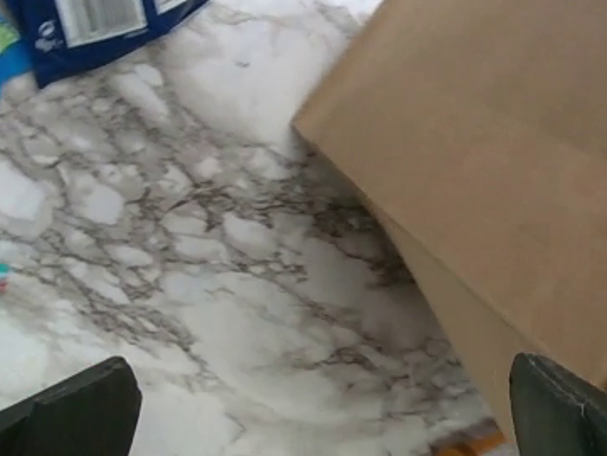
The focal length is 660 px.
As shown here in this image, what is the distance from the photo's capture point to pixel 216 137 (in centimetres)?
41.0

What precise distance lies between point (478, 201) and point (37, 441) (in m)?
0.190

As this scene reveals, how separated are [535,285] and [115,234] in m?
0.237

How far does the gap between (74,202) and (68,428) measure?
0.864 feet

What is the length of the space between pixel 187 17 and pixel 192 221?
119mm

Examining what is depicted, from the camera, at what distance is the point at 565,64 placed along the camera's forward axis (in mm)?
247

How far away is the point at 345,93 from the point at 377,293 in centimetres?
14.5

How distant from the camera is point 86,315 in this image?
1.161 feet

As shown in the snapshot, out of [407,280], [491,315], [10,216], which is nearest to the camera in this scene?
[491,315]

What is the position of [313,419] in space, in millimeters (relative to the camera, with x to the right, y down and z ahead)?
(7, 125, 422)

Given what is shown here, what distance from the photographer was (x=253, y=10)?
437 mm

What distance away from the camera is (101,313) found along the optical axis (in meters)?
0.358

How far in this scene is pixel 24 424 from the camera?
101mm

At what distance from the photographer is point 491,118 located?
0.879 feet

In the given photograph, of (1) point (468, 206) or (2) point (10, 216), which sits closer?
(1) point (468, 206)

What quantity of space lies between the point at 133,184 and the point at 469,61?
193 mm

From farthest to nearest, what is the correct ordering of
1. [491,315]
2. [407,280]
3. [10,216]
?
[407,280] > [10,216] > [491,315]

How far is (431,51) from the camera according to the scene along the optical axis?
1.095 ft

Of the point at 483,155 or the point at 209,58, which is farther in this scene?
the point at 209,58

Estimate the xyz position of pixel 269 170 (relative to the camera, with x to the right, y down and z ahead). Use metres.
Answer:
(-0.021, -0.036, 0.428)

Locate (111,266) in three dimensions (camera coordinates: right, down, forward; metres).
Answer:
(-0.103, 0.022, 0.365)

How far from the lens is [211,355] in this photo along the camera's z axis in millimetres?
389

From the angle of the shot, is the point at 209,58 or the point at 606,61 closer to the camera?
the point at 606,61
